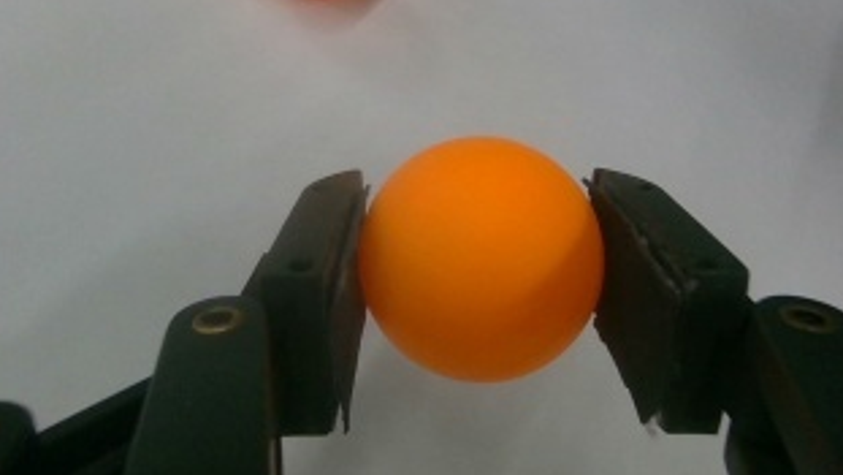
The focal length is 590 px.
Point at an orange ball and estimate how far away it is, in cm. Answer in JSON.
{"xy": [481, 242], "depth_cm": 7.5}
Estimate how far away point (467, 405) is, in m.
0.144
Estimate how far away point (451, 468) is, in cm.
13.6
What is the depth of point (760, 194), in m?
0.204
